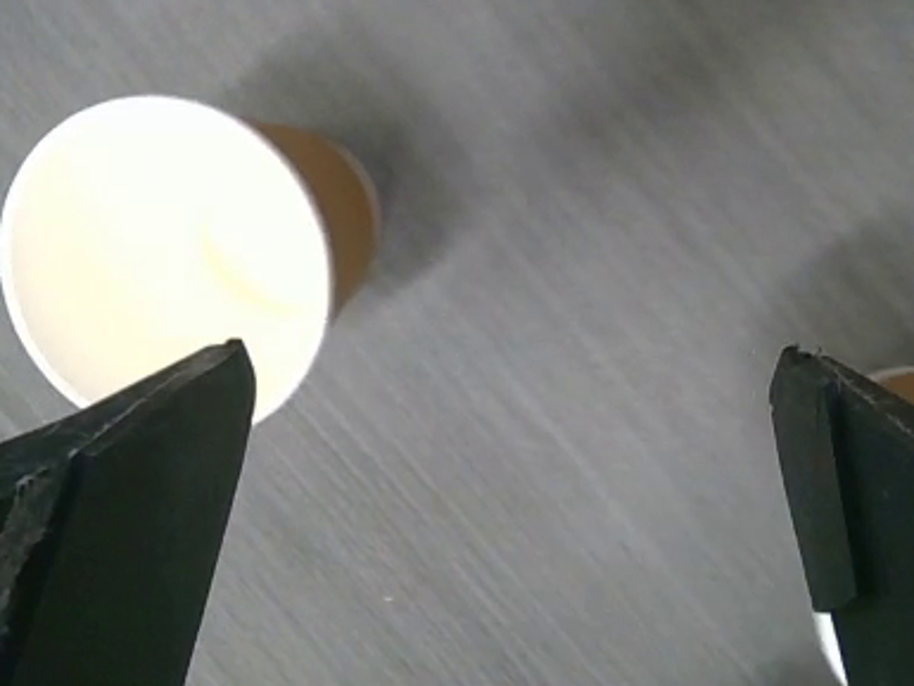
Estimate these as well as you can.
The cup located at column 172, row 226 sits 0.157 m from the gripper's fingertips.
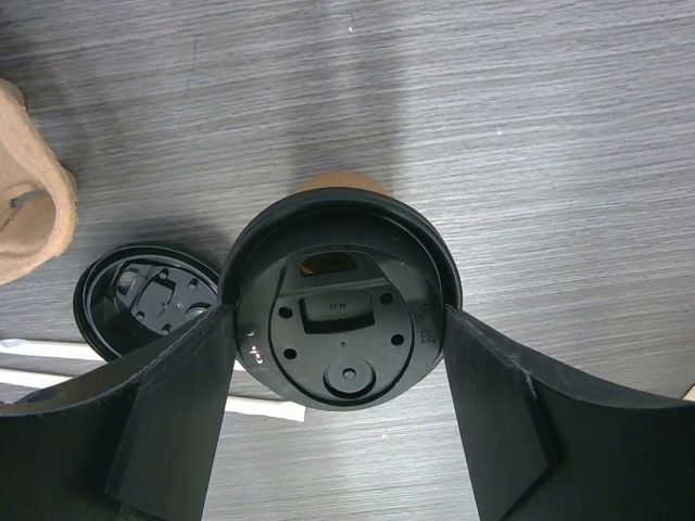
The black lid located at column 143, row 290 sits 0.148 m from the gripper's fingertips.
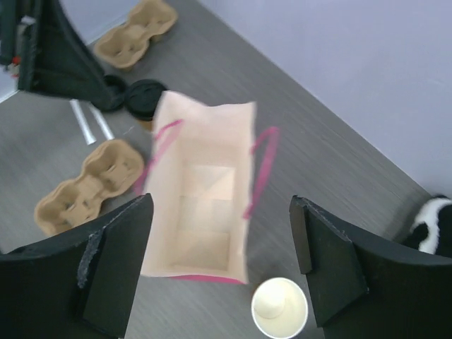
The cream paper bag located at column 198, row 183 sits 0.414 m from the gripper's fingertips.
